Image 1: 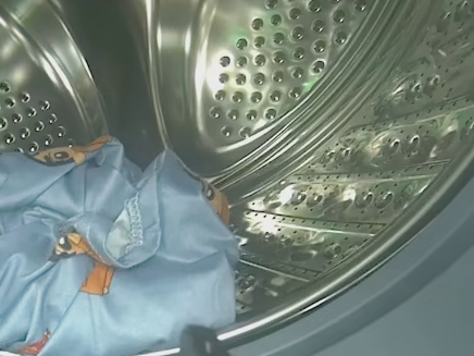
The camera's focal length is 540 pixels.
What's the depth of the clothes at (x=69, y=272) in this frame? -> 22.2 centimeters
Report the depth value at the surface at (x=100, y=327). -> 21.8 centimeters
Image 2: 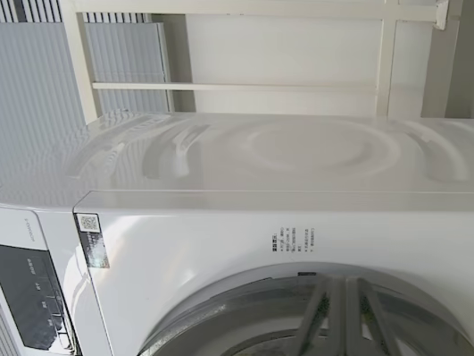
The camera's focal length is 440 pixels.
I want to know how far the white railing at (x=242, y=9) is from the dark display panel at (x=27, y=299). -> 81.8 centimeters
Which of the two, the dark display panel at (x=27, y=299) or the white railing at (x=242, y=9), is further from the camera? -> the white railing
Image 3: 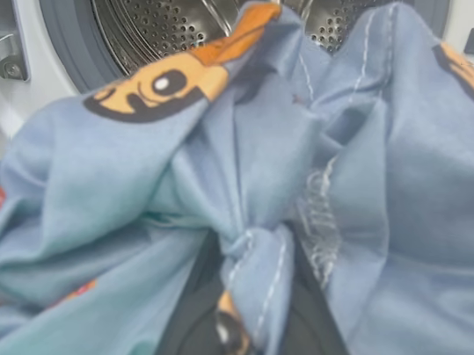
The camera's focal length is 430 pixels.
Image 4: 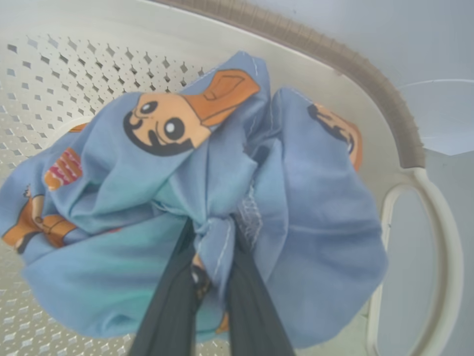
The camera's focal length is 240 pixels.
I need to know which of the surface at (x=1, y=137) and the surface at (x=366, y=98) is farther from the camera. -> the surface at (x=1, y=137)
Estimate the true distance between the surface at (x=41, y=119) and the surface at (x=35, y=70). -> 4.6 centimeters
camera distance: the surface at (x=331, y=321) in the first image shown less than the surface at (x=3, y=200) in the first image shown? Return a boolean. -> true
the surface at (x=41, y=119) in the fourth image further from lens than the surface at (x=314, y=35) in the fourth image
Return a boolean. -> true
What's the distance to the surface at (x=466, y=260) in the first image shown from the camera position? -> 17.1 centimeters
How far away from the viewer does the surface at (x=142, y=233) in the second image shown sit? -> 46.8 centimeters
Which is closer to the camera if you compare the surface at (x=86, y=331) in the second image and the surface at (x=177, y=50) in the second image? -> the surface at (x=86, y=331) in the second image
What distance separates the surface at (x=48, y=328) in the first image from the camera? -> 21.2 centimeters
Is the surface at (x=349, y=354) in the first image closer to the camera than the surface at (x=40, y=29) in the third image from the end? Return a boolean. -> true
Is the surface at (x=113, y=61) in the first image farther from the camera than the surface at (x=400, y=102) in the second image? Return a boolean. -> false
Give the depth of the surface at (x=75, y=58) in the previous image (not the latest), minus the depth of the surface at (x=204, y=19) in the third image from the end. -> -80.1 centimeters
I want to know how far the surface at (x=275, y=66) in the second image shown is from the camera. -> 118.2 centimeters
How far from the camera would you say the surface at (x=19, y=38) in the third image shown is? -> 34.5 centimeters
